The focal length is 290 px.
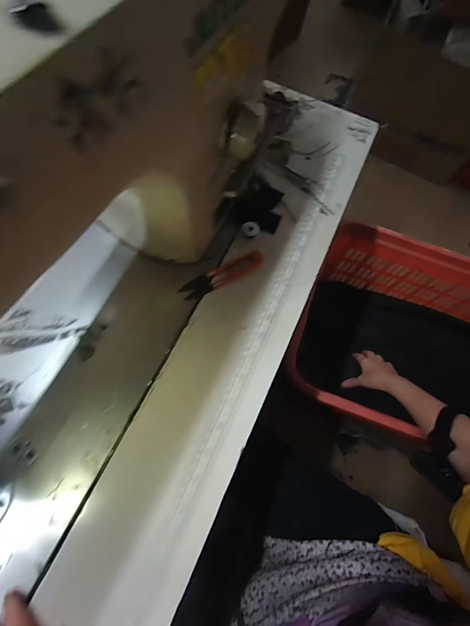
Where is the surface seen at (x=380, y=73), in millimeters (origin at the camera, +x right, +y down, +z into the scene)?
(621, -1023, 1228)

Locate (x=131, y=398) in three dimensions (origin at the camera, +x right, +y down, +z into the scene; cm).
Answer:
(-10.2, 8.5, 28.6)

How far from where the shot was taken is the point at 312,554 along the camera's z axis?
38.3 cm

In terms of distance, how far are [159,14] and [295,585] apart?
55.3 centimetres

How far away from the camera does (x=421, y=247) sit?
2.205ft

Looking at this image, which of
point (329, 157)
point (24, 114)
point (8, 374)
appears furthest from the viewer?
point (329, 157)

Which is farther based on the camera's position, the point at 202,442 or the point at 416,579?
the point at 416,579

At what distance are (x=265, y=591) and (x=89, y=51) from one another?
0.55m

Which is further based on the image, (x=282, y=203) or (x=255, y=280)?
(x=282, y=203)

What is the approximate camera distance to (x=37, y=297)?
0.31 m

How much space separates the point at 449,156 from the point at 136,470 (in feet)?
5.23

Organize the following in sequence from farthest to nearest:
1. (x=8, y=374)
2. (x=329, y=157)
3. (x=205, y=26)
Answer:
(x=329, y=157), (x=8, y=374), (x=205, y=26)

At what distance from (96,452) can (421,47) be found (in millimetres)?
1627

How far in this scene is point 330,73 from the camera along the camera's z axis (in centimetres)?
158.2

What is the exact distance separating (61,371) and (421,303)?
2.913 feet

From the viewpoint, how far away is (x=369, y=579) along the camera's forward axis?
34.7cm

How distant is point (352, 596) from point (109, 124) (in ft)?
1.63

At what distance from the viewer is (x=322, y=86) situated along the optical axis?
155.5 centimetres

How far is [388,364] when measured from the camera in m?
0.64

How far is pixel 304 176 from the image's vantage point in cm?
40.0

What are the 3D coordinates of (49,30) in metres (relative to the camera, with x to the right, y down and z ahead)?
(-0.069, -0.104, 0.106)

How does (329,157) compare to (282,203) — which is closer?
(282,203)

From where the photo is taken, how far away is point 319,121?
1.427ft
